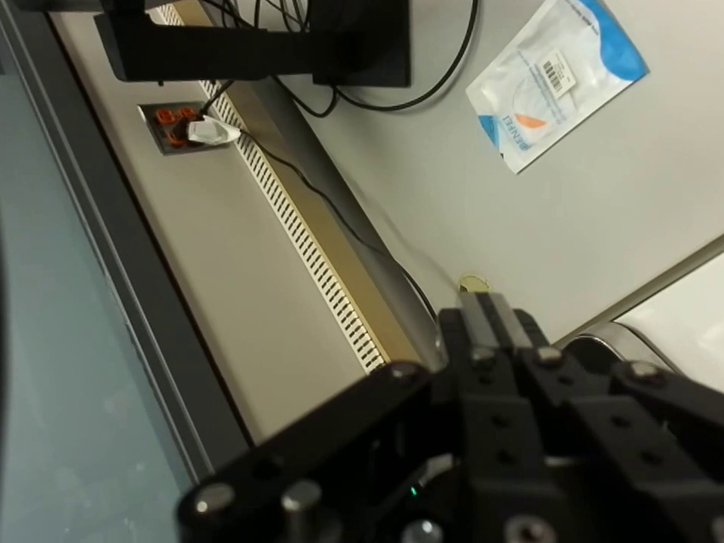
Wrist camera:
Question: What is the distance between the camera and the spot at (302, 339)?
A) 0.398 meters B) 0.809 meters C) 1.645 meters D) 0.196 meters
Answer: B) 0.809 meters

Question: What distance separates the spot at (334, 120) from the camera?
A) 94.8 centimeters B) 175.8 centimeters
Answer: A) 94.8 centimeters

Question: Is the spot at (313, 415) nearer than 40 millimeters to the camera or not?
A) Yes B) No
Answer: B) No

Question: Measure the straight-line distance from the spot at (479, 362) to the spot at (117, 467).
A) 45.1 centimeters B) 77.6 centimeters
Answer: B) 77.6 centimeters

